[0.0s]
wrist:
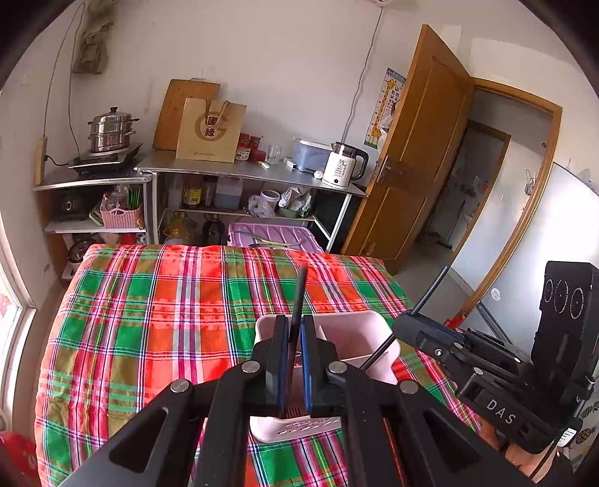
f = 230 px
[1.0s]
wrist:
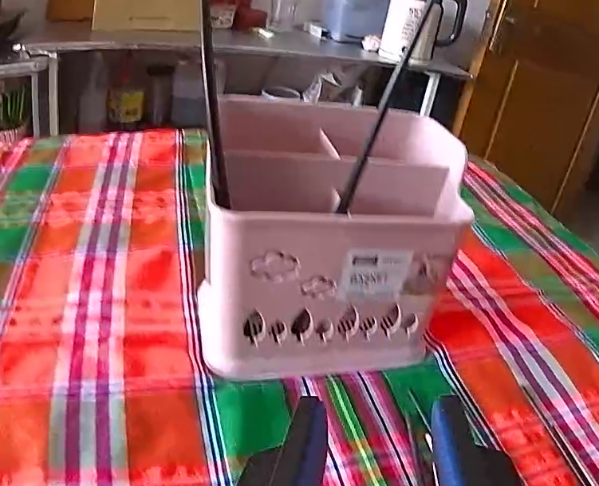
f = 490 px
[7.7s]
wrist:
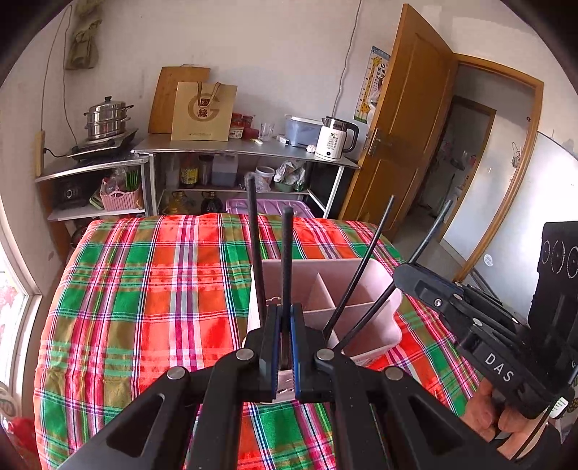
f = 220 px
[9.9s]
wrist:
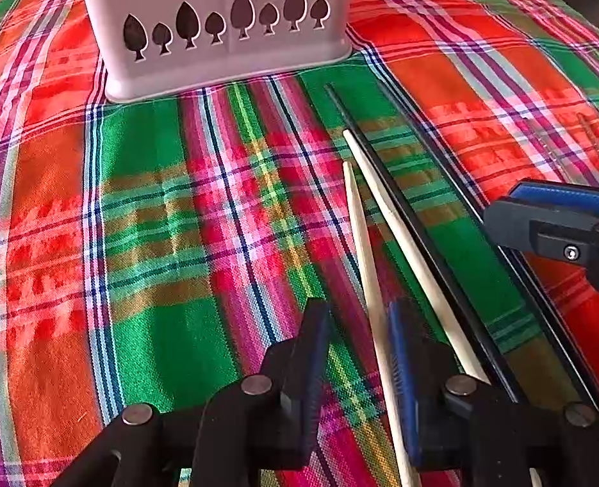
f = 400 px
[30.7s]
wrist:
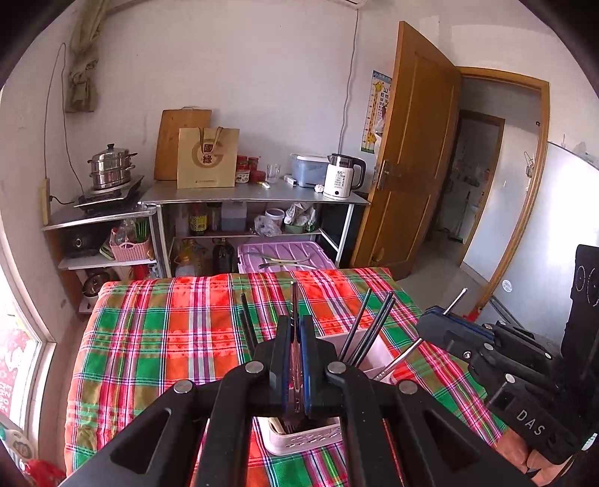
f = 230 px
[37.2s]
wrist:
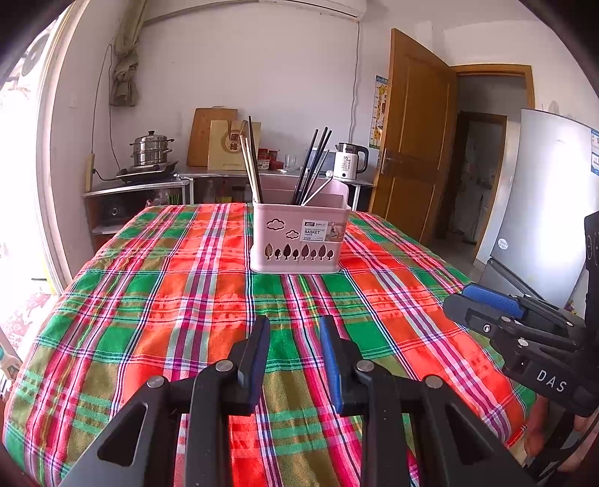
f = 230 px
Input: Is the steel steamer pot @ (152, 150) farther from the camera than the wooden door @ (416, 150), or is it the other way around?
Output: wooden door
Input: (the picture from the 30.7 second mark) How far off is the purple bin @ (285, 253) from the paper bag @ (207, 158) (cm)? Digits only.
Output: 72
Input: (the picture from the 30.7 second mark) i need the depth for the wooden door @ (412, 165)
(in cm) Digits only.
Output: 126
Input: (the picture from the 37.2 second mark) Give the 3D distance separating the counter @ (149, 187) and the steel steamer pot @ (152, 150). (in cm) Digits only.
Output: 27
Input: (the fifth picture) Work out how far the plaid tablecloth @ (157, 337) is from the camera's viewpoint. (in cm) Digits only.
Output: 35
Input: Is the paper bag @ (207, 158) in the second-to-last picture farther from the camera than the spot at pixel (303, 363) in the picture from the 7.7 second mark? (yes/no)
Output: Yes.
